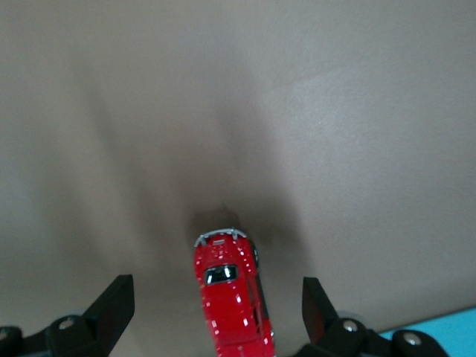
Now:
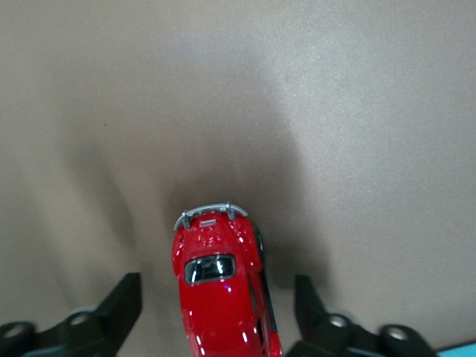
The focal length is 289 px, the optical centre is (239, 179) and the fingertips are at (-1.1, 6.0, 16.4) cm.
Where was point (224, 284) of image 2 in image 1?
[230, 285]
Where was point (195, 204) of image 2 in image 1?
[209, 226]
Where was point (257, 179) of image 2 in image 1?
[255, 210]
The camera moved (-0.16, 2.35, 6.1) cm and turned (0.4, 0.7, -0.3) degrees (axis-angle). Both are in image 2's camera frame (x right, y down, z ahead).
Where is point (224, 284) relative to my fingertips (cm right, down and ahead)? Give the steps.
In image 1: (230, 285)
Lens distortion: small
Without the rotation = (230, 285) rotated by (-0.4, -0.7, 0.3) degrees = (226, 287)
Disparity in y = 287 - 284 = 3 px, too small to triangulate
Depth by eye ≈ 12.0 cm
Right of the camera = (x - centre x) × depth / focal length = (224 - 239) × 12.0 / 289 = -0.6 cm
Down from the camera = (y - centre y) × depth / focal length = (284 - 179) × 12.0 / 289 = 4.4 cm
From the fingertips = (right, down, depth) - fingertips = (-0.6, 4.4, 12.0) - (-1.1, 6.0, 16.4) = (0.5, -1.6, -4.4) cm
Between the fingers? no
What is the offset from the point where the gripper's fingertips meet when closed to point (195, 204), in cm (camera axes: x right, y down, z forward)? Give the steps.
In image 1: (209, 226)
Lens distortion: small
Without the rotation = (209, 226) rotated by (-0.4, -0.7, 0.3) degrees = (205, 228)
Disparity in y = 228 - 204 = 24 px
Pixels from centre = 228 - 179 = 49 px
Depth = (focal length × move down - pixels from centre × move ahead) / disparity = (289 × 2.35 - 49 × 6.1) / 24 = (679.15 - 298.9) / 24 = 380.25 / 24 = 15.8 cm
Right of the camera = (x - centre x) × depth / focal length = (195 - 239) × 15.8 / 289 = -2.4 cm
Down from the camera = (y - centre y) × depth / focal length = (204 - 179) × 15.8 / 289 = 1.4 cm
From the fingertips = (right, down, depth) - fingertips = (-2.4, 1.4, 15.8) - (-1.1, 6.0, 16.4) = (-1.3, -4.6, -0.6) cm
Between the fingers? no
